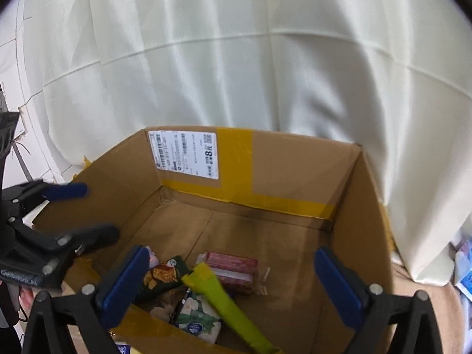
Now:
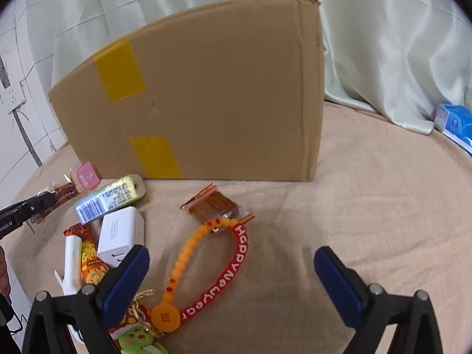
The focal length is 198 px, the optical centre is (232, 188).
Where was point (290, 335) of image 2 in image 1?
out of view
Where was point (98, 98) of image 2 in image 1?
hidden
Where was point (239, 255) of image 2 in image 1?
out of view
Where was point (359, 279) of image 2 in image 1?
on the gripper
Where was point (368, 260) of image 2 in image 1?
out of view
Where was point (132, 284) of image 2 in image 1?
on the gripper
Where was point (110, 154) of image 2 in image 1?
hidden
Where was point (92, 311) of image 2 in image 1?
on the gripper
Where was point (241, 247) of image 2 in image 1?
out of view
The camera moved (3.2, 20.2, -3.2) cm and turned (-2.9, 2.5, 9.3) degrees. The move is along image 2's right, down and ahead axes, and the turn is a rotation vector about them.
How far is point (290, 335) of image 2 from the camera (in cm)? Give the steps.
Match in image 1: out of view, so can't triangulate
Estimated depth: about 8.8 cm
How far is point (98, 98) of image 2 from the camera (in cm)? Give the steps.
Match in image 1: hidden, so can't triangulate
Estimated depth: about 14.7 cm
